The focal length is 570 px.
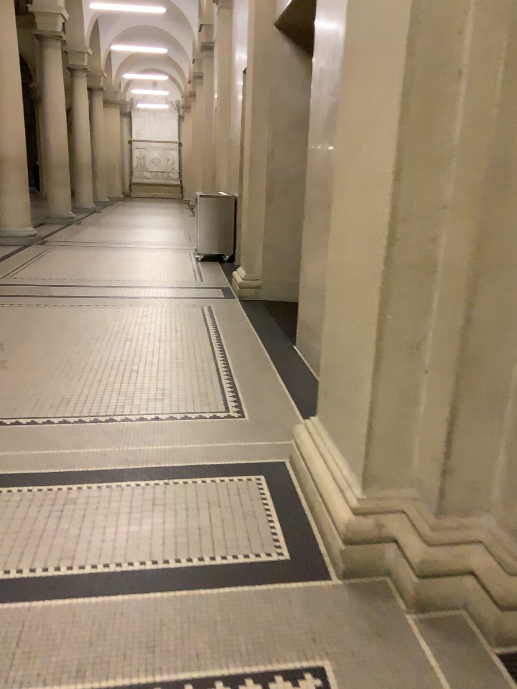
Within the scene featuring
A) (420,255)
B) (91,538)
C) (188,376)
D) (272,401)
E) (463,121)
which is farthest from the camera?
(188,376)

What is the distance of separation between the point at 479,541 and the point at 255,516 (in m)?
0.84

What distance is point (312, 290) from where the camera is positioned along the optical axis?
418 cm

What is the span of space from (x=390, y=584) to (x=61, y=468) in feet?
4.89

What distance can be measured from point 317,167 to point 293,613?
122 inches

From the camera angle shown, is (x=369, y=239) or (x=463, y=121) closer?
(x=463, y=121)

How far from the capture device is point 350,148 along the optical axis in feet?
6.76

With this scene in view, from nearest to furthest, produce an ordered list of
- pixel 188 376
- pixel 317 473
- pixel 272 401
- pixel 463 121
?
pixel 463 121, pixel 317 473, pixel 272 401, pixel 188 376

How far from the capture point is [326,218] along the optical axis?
13.0 feet

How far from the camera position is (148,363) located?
156 inches

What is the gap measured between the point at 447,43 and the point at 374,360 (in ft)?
3.07

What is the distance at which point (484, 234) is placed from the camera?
1545mm

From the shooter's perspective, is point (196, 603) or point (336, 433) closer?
point (196, 603)

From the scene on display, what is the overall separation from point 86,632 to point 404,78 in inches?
71.6

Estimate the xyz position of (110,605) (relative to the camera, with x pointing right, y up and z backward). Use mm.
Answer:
(-451, -824, -1744)

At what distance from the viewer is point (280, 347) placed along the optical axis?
4.43 metres

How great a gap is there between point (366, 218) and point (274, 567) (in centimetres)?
126

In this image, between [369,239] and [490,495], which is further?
[369,239]

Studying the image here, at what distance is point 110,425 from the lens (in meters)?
3.00

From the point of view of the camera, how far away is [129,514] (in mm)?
2215

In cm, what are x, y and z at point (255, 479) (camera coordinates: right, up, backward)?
(-1, -63, -252)

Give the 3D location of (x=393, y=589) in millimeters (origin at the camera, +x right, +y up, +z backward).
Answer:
(441, -821, -1849)

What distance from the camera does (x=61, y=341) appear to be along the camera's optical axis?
4379 mm
